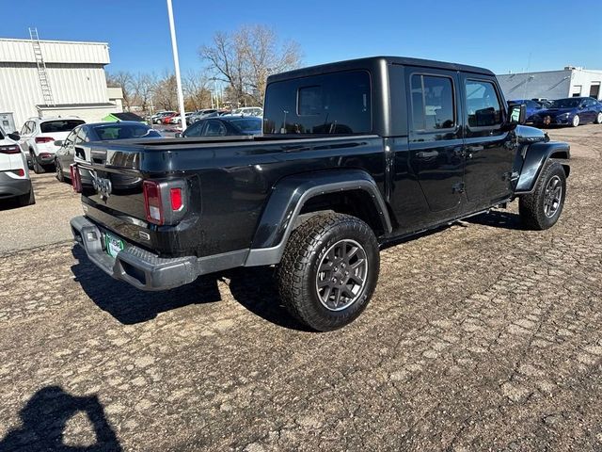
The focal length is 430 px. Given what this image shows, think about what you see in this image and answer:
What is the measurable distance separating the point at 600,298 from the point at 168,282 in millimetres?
3442

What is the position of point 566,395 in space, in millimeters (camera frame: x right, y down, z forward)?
(1505, 956, 2457)

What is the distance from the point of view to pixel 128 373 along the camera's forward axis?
2.81 meters

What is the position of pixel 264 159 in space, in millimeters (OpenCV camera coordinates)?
(-235, -430, 2814)

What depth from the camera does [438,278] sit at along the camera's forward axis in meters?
4.18

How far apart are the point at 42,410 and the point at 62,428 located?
257 millimetres

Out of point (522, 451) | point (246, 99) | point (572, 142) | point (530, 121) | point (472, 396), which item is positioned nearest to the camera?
point (522, 451)

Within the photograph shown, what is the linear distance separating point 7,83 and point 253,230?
109 ft

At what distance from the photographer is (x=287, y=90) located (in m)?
4.39

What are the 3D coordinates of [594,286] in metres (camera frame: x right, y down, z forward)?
(2.61, 0.54, 3.85)

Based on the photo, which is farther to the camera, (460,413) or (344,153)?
(344,153)

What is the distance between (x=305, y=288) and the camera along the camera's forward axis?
9.64 feet

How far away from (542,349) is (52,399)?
10.2 feet

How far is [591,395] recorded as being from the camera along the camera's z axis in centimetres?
245

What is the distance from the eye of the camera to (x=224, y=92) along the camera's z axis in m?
64.9

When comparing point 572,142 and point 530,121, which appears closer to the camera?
point 572,142

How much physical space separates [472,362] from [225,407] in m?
1.58

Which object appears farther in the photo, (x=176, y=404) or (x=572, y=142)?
(x=572, y=142)

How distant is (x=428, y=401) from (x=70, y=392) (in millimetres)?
2123

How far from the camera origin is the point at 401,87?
11.8ft

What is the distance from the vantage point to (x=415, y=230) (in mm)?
3908

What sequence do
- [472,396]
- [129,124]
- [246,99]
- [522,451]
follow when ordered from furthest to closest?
[246,99] > [129,124] > [472,396] > [522,451]

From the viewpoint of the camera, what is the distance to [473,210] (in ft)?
15.2
